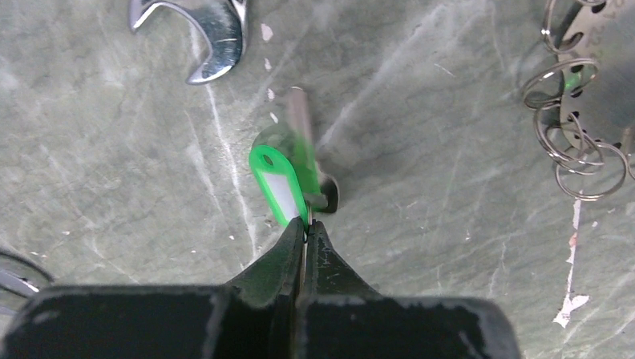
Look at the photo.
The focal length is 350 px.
Of the pair the point at column 245, row 236 and the point at column 612, row 301, the one farther out is the point at column 612, row 301.
Of the pair the point at column 116, row 22 and the point at column 393, row 192, the one farther out is the point at column 393, row 192.
Of the pair the point at column 4, row 175 and the point at column 120, row 62, the one farther out is the point at column 4, row 175.
The Euclidean distance from the point at column 608, row 16 to the point at column 393, row 192 measures 9.1 cm.
